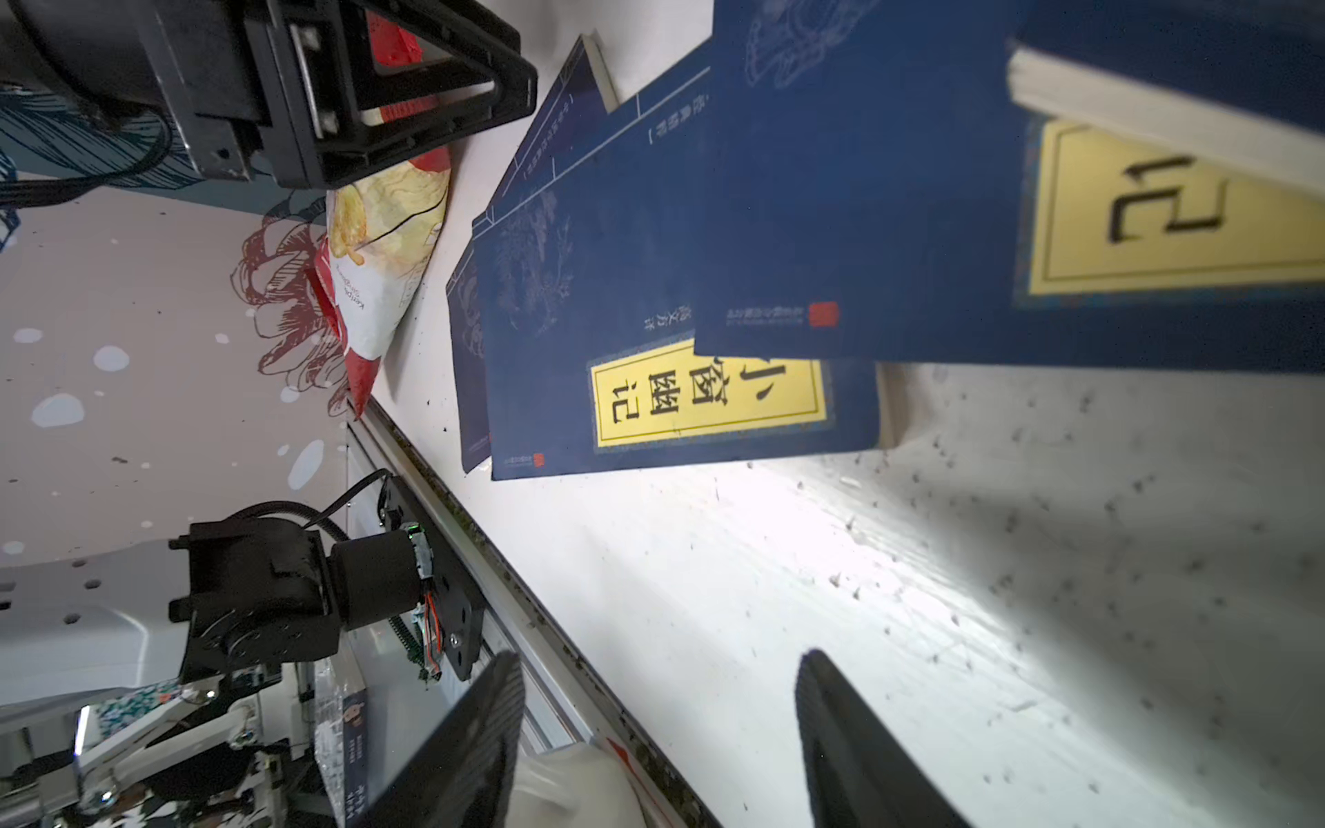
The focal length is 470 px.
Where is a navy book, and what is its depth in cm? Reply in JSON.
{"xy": [604, 392], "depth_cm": 18.3}
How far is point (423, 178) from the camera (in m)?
0.30
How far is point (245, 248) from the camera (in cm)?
49.4
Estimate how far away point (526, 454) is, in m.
0.22
